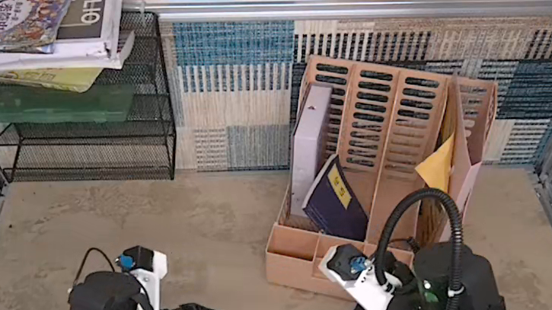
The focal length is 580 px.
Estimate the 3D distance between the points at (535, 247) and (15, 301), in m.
0.985
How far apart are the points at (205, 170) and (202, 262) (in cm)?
25.3
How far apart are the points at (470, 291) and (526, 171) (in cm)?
84.4
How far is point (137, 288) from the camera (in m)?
0.590
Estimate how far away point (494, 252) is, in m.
1.099
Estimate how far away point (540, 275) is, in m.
1.073
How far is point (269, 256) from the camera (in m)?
0.986
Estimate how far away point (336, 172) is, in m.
1.034
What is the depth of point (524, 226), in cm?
115.0
